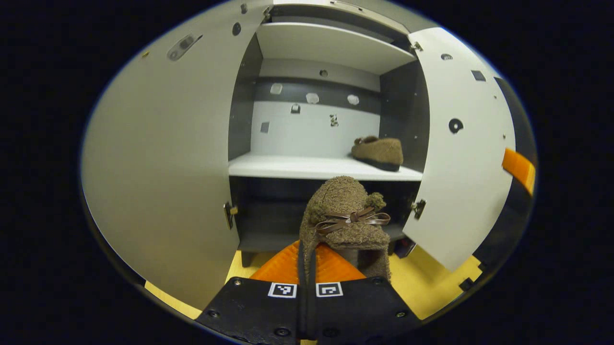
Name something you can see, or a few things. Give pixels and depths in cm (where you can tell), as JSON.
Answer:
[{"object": "brown fuzzy shoe", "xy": [346, 211]}, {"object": "white shelf", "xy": [292, 167], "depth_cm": 29.8}]

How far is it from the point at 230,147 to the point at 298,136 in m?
0.27

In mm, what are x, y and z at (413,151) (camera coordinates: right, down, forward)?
(313, -79, 365)

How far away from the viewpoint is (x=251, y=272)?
12.64 inches

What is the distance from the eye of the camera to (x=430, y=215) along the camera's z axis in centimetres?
27.6

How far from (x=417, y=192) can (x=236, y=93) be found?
0.53 metres

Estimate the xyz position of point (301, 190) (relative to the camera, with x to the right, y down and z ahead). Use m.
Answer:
(-0.017, 0.061, 0.543)

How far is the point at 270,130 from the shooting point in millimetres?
501

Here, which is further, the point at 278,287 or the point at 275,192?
the point at 275,192

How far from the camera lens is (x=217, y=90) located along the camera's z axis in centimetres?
16.2

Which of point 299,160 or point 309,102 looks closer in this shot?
point 299,160

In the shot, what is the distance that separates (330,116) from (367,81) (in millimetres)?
246

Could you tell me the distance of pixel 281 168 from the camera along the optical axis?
0.28m

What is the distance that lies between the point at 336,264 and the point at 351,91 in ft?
1.96

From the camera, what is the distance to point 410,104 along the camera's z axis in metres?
0.34

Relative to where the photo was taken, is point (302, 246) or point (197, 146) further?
point (197, 146)

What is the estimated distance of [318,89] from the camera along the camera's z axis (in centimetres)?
46.6

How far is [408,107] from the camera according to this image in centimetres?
35.4
